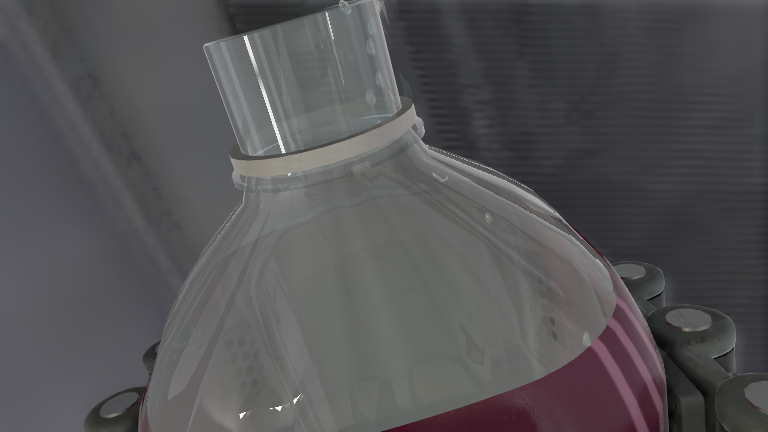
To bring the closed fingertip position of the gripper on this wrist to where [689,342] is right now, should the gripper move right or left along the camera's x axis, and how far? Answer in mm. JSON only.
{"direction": "right", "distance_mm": 49}

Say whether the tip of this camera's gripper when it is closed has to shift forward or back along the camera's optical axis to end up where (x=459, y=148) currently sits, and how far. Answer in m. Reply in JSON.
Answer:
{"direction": "forward", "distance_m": 0.091}

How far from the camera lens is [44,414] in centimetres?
23.8

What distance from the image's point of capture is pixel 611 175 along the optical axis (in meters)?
0.228

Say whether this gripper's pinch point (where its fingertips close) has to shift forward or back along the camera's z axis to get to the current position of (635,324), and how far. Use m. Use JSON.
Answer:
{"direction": "back", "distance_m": 0.069}

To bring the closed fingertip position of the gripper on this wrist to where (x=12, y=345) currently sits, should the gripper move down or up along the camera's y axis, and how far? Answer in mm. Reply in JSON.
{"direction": "down", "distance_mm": 27}

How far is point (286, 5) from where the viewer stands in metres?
0.226

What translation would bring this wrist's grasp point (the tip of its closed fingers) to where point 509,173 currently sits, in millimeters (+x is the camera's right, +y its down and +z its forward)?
(51, -48, 91)

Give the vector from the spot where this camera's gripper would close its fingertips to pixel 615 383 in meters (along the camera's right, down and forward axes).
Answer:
(0.026, -0.007, -0.076)

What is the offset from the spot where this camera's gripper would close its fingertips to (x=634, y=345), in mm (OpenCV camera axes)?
(30, -11, -72)

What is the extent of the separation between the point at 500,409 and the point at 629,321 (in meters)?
0.025

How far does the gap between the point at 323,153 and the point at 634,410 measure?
0.182 ft

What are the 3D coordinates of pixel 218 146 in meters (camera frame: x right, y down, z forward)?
(-0.088, -0.037, 0.281)

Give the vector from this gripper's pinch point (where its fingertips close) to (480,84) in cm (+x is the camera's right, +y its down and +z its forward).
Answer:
(3.6, -8.5, 7.6)

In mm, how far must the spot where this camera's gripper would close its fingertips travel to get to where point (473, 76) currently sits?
120

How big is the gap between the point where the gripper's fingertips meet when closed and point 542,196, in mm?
120

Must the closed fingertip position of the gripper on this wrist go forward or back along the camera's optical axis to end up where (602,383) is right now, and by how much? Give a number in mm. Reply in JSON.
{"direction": "back", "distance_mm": 77}

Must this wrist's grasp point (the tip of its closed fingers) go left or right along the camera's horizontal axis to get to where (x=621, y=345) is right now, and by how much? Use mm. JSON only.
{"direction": "right", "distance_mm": 28}

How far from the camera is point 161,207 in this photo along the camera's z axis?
307 millimetres
